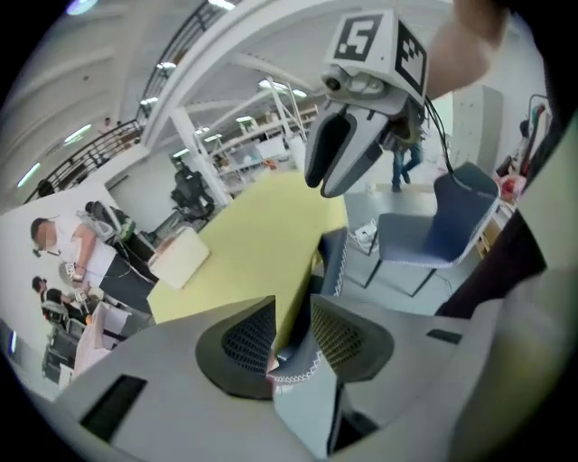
Of point (306, 121) and point (259, 276), which sits deeper in the scene?
[A] point (306, 121)
[B] point (259, 276)
Answer:
A
Say the depth of point (309, 118).
[A] 150.4 cm
[B] 285.4 cm
[C] 1027.5 cm
[D] 541.5 cm
Answer:
D
Which has the larger distance to the camera, point (293, 230) or point (301, 249)?
[A] point (293, 230)
[B] point (301, 249)
Answer:
A
Camera distance of point (309, 111)?
[A] 946.2 cm
[B] 512.5 cm
Answer:
B
How far would I have to move to get from point (278, 308) to point (301, 249) in a straight line?
[A] 17.3 cm
[B] 9.7 cm
[C] 55.1 cm
[D] 30.9 cm
Answer:
A
How far does point (278, 308) lie from the point of view of this shot?
[A] 28.2 cm
[B] 18.8 cm
[C] 42.5 cm
[D] 12.5 cm
Answer:
A
Point (309, 111) from point (306, 121), distance?
[A] 48.4 cm
[B] 27.7 cm
Answer:
A
